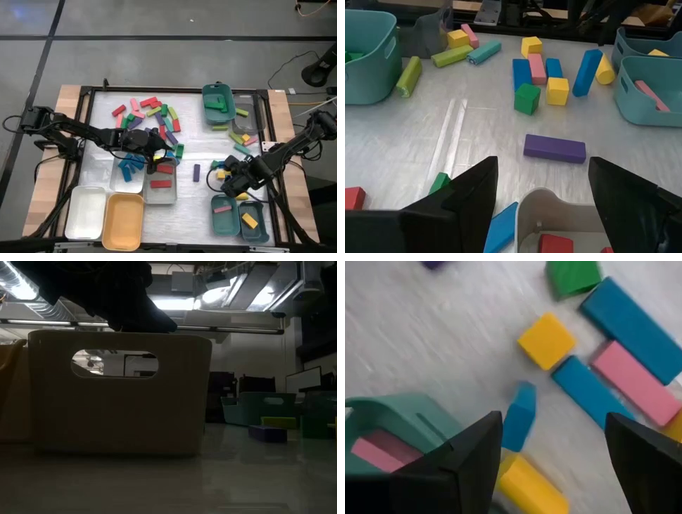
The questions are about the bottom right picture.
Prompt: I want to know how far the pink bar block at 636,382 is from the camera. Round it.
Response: Its depth is about 0.19 meters.

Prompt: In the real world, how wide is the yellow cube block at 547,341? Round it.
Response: Looks like 0.03 meters.

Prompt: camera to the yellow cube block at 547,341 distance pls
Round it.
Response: 0.17 meters, roughly.

